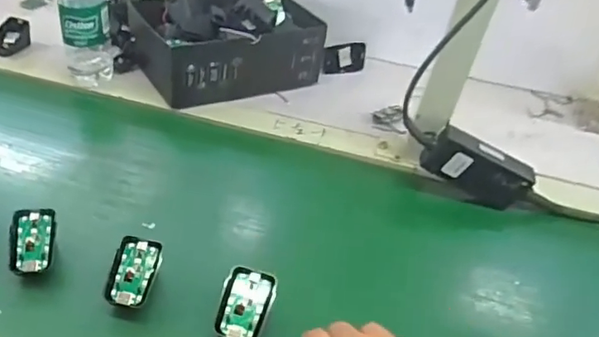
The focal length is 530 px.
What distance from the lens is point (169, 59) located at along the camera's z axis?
0.701 meters

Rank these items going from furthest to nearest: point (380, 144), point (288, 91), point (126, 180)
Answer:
point (288, 91) → point (380, 144) → point (126, 180)

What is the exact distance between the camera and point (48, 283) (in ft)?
1.589

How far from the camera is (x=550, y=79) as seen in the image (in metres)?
0.889

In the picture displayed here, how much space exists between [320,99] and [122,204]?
34.6 centimetres

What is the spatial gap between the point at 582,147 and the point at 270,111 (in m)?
0.413

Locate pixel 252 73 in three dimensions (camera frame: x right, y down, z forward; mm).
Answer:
(-73, -132, 773)

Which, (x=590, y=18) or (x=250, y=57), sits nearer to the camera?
(x=250, y=57)

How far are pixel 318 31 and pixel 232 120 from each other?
0.182 metres

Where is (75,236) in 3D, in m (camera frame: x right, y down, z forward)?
(-0.239, 0.071, 0.529)

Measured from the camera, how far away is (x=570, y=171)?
756 mm

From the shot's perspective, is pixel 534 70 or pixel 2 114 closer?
pixel 2 114

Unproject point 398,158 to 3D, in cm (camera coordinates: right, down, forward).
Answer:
(11.7, -0.9, 71.7)

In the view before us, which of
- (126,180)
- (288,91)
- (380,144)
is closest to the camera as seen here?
(126,180)

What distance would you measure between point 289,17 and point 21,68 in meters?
0.426

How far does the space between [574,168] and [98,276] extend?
0.609 m

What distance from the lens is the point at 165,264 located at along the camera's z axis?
0.528 meters

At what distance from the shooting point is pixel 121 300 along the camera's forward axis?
45.7 cm

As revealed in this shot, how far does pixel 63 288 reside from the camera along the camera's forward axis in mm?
485

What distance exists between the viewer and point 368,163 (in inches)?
28.29

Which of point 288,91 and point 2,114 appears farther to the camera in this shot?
point 288,91

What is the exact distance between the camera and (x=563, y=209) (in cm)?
68.0

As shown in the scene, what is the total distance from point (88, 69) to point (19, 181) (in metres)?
0.231
